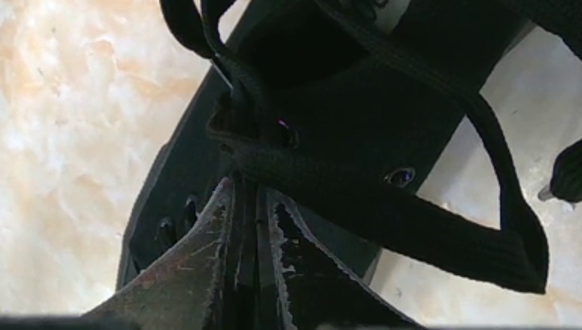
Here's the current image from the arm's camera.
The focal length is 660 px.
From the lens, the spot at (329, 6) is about 0.136 m away.
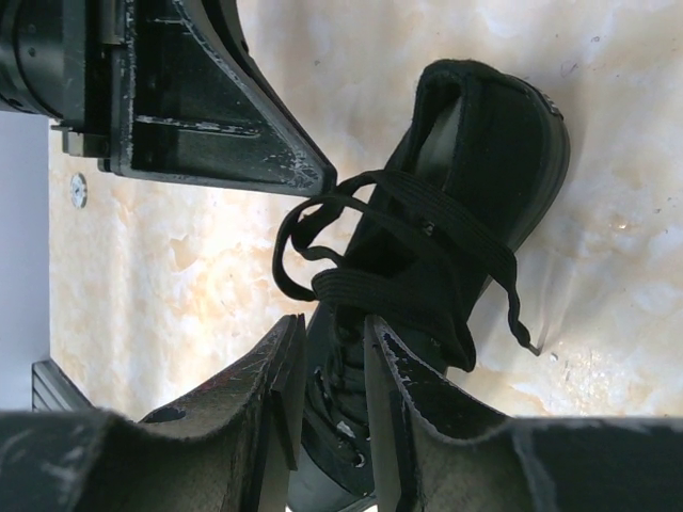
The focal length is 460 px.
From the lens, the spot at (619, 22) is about 0.175 m away.
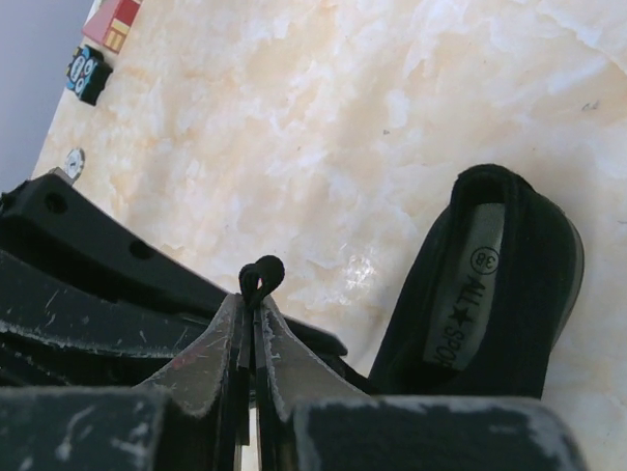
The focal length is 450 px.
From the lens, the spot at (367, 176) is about 0.280 m away.
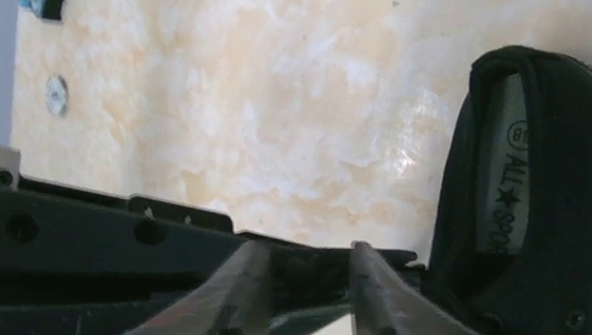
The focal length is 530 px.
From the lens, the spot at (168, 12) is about 0.405 m away.
